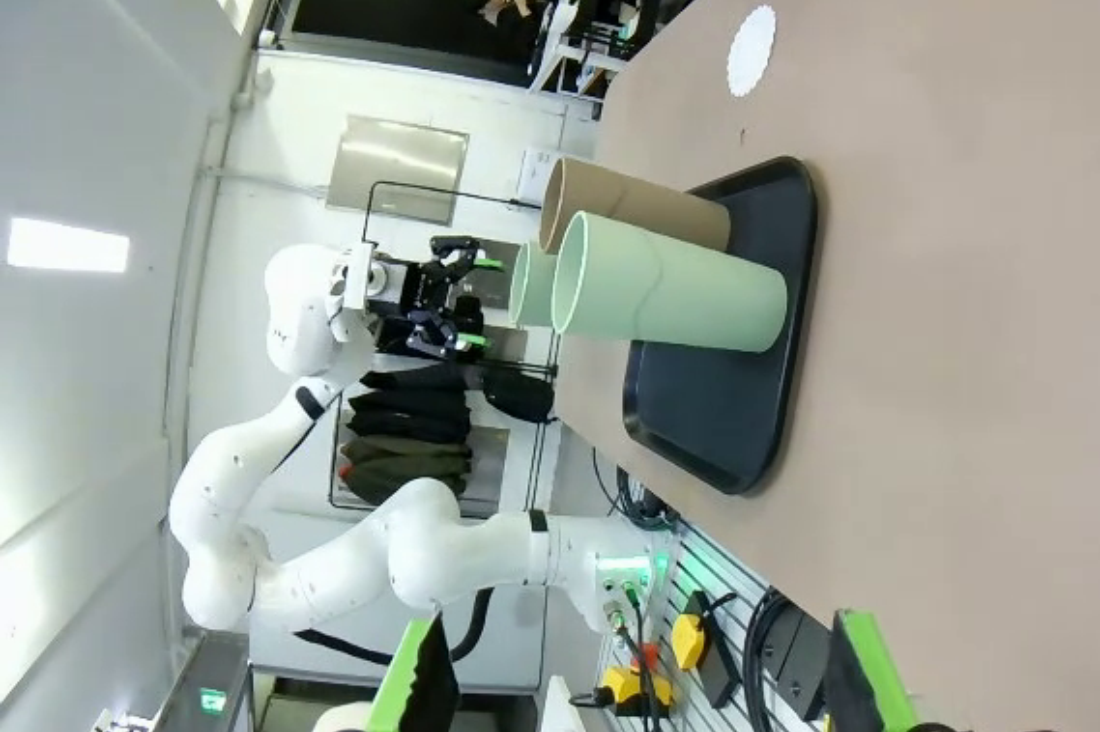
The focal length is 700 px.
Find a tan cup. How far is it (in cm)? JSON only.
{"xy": [582, 186], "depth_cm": 54.8}
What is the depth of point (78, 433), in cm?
245.1
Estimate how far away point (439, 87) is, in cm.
414.6
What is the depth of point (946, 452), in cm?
33.9
